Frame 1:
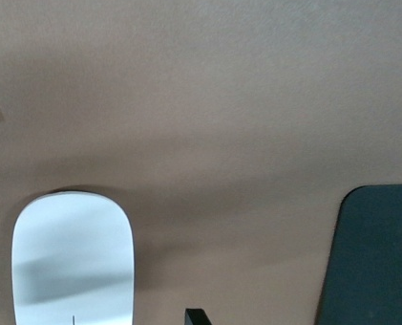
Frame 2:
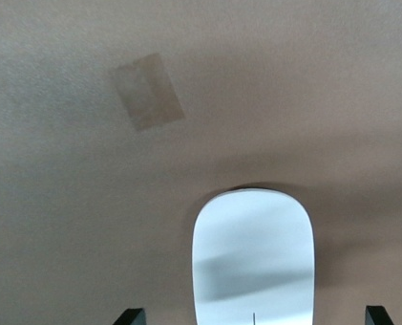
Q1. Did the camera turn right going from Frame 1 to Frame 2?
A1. no

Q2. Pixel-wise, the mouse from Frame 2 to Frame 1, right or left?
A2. left

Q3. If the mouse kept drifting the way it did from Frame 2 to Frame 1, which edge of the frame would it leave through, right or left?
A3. left

